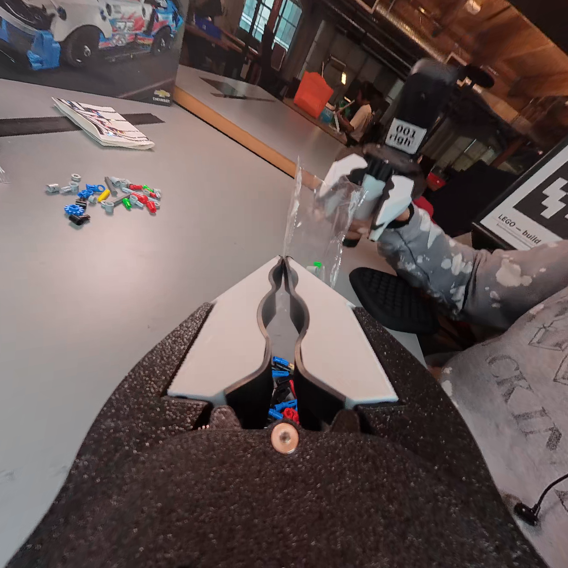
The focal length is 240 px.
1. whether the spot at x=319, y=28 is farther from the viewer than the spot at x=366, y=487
yes
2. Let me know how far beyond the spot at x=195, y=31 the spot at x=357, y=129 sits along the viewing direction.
2.8 ft
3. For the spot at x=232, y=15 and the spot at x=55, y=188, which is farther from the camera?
the spot at x=232, y=15
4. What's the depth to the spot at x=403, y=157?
1.0 ft
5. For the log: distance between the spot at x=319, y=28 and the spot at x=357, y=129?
10.7 ft
